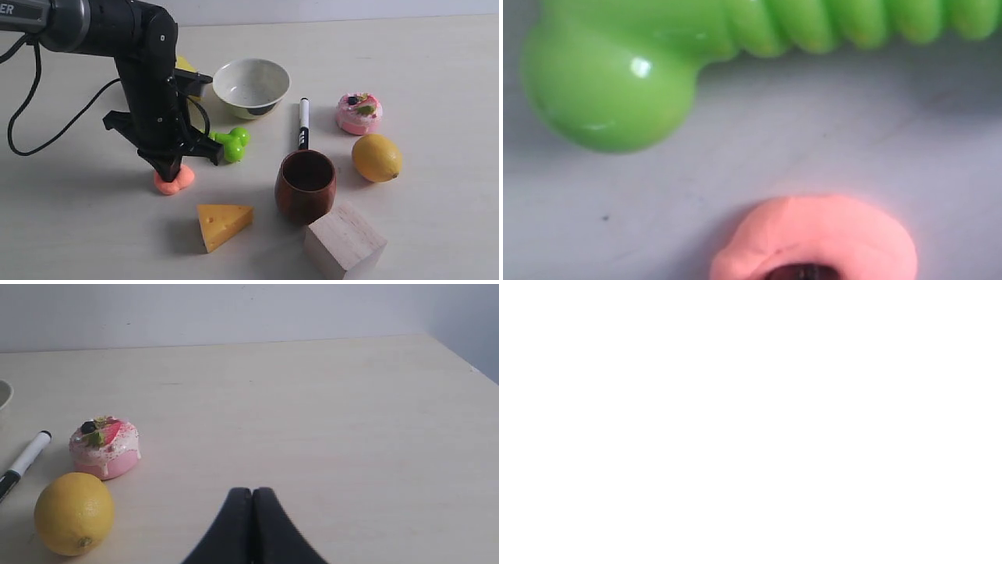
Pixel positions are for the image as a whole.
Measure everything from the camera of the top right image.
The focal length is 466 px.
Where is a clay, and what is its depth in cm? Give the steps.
Location: (869, 250)
Endpoints: (710, 266), (917, 262)
Size in the image = √((917 - 710)² + (266 - 262)²) = 207 px
Physical size ≈ 4.7 cm
Depth = focal length · physical size / size in the image = 466 · 4.7 / 207 = 10.6 cm
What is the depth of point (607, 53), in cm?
6.5
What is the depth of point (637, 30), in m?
0.07
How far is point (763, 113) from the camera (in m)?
0.10
